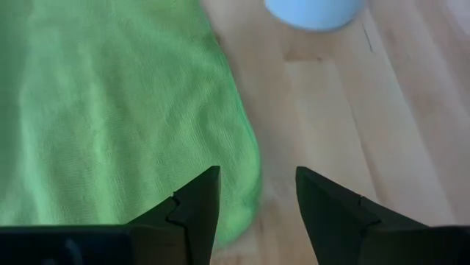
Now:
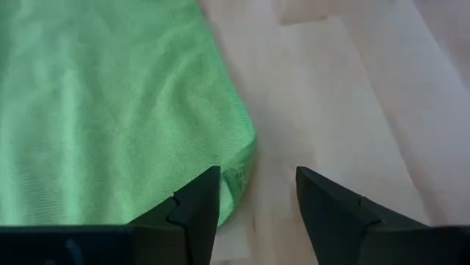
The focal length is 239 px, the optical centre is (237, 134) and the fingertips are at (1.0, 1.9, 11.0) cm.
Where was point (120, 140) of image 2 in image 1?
[148, 156]
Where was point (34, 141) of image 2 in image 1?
[65, 150]
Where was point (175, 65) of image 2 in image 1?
[197, 92]
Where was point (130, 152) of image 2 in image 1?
[157, 168]
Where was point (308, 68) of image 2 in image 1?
[306, 103]
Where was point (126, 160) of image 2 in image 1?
[154, 175]
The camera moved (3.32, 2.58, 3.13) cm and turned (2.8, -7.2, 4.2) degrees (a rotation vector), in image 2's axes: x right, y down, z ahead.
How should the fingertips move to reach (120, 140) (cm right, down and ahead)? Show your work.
Match in image 1: (148, 156)
Lens distortion: small
With the camera's turn undone = (148, 156) rotated by (-2.8, 7.2, -4.2) degrees = (183, 172)
Parallax in x = 183 − 120 = 63 px
Pixels from centre = 183 − 237 = -54 px
Depth = (focal length × move right − pixels from centre × move ahead) / parallax = (239 × 3.32 − (-54) × 3.13) / 63 = (793.48 − (-169.02)) / 63 = 962.5 / 63 = 15.3 cm
Right of the camera = (x − centre x) × depth / focal length = (120 − 237) × 15.3 / 239 = -7.5 cm
Down from the camera = (y − centre y) × depth / focal length = (140 − 134) × 15.3 / 239 = 0.4 cm
From the fingertips = (right, down, depth) − fingertips = (-7.5, 0.4, 15.3) − (1.0, 1.9, 11.0) = (-8.5, -1.5, 4.3) cm
Would the fingertips close on that exact spot? no
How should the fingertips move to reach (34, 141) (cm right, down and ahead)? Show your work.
Match in image 1: (65, 150)
Lens distortion: small
With the camera's turn undone = (65, 150) rotated by (-2.8, 7.2, -4.2) degrees = (108, 171)
Parallax in x = 108 − 34 = 74 px
Pixels from centre = 108 − 237 = -129 px
Depth = (focal length × move right − pixels from centre × move ahead) / parallax = (239 × 3.32 − (-129) × 3.13) / 74 = (793.48 − (-403.77)) / 74 = 1197.25 / 74 = 16.2 cm
Right of the camera = (x − centre x) × depth / focal length = (34 − 237) × 16.2 / 239 = -13.8 cm
Down from the camera = (y − centre y) × depth / focal length = (141 − 134) × 16.2 / 239 = 0.5 cm
From the fingertips = (right, down, depth) − fingertips = (-13.8, 0.5, 16.2) − (1.0, 1.9, 11.0) = (-14.8, -1.4, 5.2) cm
Would the fingertips close on that exact spot? no
